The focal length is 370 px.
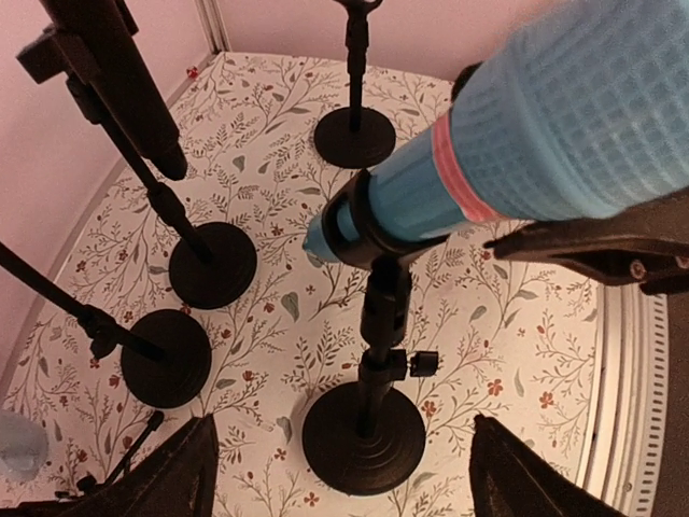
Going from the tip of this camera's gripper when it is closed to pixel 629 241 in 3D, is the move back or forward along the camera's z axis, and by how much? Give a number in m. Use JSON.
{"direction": "back", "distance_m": 0.021}

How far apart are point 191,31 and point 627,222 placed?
772mm

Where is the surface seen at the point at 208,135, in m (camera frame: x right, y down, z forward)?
(-0.207, -0.185, 0.528)

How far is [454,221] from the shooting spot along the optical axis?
0.341ft

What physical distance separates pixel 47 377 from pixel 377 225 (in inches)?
19.15

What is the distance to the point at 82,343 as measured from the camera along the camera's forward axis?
37.7cm

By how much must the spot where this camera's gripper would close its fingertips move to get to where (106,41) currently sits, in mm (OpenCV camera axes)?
(-120, -160, 45)

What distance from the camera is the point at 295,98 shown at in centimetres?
55.5

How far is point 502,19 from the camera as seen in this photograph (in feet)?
1.569

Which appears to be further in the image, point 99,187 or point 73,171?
point 99,187

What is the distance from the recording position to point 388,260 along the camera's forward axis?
0.456 ft

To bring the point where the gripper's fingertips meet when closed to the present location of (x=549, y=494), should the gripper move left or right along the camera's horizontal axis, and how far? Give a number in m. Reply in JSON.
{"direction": "right", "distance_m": 0.040}

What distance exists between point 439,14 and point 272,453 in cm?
66.8

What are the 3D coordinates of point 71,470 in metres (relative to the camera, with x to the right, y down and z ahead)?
(-0.320, 0.257, 0.302)

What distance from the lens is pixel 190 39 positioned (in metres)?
0.605

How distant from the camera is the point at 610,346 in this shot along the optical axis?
13.70 inches

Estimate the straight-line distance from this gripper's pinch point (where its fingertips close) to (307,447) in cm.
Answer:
25.5

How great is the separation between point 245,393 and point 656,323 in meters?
0.513

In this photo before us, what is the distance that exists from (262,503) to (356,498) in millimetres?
93

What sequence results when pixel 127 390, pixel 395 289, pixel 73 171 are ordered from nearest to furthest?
pixel 395 289
pixel 127 390
pixel 73 171

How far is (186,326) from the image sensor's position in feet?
1.220

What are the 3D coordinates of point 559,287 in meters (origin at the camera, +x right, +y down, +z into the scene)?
(0.262, 0.040, 0.388)

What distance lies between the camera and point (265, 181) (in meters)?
0.476

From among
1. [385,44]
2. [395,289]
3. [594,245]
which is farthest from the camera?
[385,44]

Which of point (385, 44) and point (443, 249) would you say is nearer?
point (443, 249)

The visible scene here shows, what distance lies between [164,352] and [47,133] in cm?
35.2
